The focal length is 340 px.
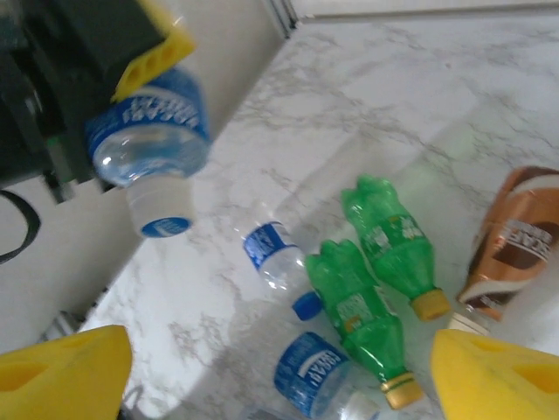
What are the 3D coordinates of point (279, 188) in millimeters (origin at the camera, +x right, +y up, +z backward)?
(0, 36, -505)

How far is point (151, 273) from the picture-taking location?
540 mm

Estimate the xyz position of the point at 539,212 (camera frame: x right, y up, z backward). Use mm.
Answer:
(214, 1, -280)

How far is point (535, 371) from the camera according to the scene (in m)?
0.070

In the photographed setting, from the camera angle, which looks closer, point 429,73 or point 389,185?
point 389,185

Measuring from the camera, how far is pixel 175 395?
1.369ft

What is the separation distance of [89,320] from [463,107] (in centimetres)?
63.4

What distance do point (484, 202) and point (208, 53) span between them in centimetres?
54.4

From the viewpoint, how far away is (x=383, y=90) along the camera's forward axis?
0.504 metres

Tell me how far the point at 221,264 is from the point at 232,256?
0.79 inches

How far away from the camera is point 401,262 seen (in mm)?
319

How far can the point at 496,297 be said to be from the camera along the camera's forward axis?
0.936 feet

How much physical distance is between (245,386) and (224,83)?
0.560 metres

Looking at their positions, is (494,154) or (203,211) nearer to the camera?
(494,154)

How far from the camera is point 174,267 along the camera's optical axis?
20.59 inches

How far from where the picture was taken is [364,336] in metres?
0.299

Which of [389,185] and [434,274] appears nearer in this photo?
[434,274]
